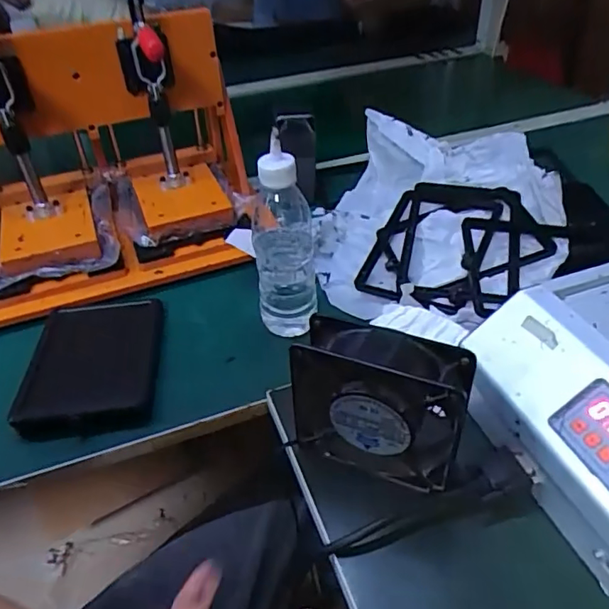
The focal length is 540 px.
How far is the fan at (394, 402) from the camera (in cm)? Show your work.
Endpoints: (289, 366), (467, 413)
Real span ≈ 13.4 cm
Span in the image = √((467 − 289)² + (413 − 366)²) = 184 px
Distance from the camera = focal length × real span / span in the image = 540 × 13.4 / 184 = 39.3 cm
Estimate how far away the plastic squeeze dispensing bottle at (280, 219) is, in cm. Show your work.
Endpoints: (274, 126), (289, 337)
Real span ≈ 20.3 cm
Span in the image = √((289 − 274)² + (337 − 126)²) = 212 px
Distance from the camera = focal length × real span / span in the image = 540 × 20.3 / 212 = 51.7 cm
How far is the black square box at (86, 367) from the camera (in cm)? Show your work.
Endpoints: (17, 391), (155, 390)
Real span ≈ 13.6 cm
Span in the image = √((155 − 17)² + (391 − 390)²) = 138 px
Distance from the camera = focal length × real span / span in the image = 540 × 13.6 / 138 = 53.2 cm
